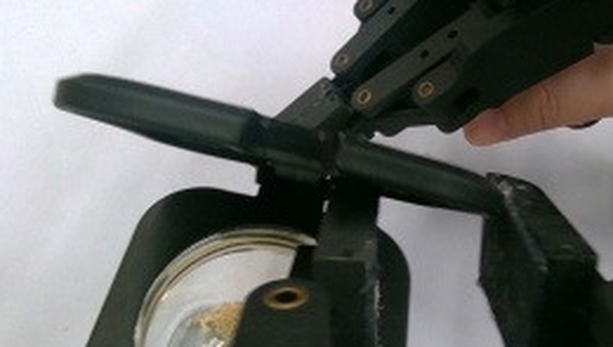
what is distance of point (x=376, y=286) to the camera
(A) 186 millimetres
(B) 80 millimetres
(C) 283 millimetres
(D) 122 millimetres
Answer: B
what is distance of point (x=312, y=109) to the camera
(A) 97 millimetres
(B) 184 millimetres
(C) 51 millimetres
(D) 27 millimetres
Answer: B
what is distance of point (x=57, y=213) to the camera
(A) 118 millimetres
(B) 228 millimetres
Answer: B
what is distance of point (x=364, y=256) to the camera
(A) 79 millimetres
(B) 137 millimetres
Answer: A
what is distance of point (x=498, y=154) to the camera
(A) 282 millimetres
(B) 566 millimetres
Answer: A
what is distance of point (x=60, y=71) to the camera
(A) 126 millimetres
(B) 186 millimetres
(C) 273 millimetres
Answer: C
